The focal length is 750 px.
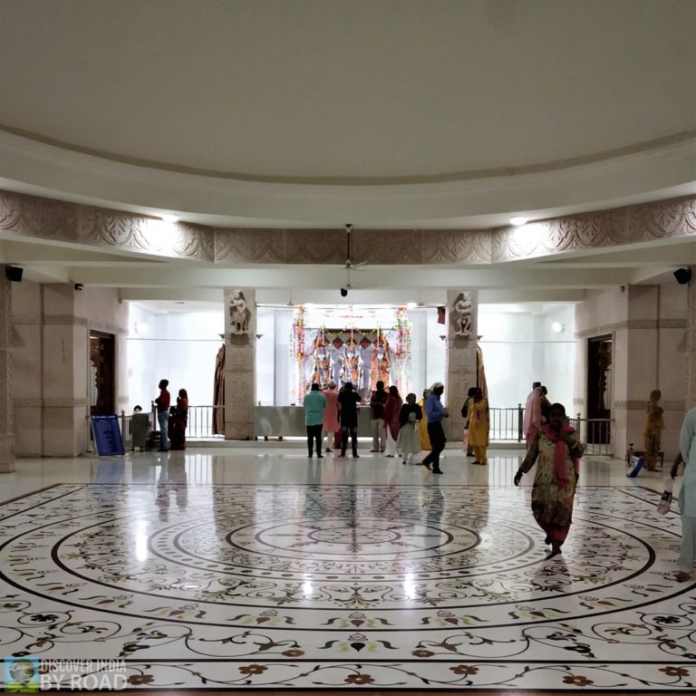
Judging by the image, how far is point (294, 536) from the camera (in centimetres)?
635

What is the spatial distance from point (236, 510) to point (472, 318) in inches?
335

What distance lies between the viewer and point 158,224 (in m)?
9.47

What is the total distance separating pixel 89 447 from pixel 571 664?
11828 mm

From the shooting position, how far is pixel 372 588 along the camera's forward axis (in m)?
4.81

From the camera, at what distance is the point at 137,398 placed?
18.8m

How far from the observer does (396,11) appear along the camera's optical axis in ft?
15.9

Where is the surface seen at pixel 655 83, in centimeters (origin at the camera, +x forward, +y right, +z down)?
(604, 249, -214)

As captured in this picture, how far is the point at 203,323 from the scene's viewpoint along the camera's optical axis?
1944 centimetres

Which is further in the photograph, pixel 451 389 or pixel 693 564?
pixel 451 389

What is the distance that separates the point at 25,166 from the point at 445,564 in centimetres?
576

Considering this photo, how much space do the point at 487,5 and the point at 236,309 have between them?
10.5 meters

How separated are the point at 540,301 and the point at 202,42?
12258mm

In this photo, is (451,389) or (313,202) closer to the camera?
(313,202)

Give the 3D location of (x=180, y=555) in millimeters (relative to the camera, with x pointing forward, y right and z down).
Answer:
(5680, -1275, 1579)

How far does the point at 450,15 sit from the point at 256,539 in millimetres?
4263

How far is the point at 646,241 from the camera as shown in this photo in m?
8.53

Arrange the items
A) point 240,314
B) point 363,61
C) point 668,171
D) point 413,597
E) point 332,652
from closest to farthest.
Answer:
point 332,652 → point 413,597 → point 363,61 → point 668,171 → point 240,314

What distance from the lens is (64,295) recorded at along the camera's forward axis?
13062 mm

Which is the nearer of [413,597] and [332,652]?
[332,652]

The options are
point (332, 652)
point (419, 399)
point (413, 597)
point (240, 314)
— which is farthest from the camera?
point (419, 399)

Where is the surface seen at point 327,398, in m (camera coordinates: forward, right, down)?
(14.00, -0.38, 0.95)

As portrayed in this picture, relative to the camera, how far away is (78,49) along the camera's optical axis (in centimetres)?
548
